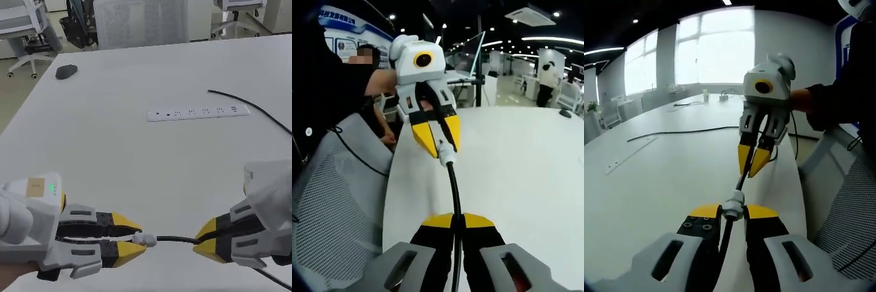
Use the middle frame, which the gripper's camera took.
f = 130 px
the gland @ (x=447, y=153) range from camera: 151 mm
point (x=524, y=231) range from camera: 142 mm
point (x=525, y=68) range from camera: 3568 mm
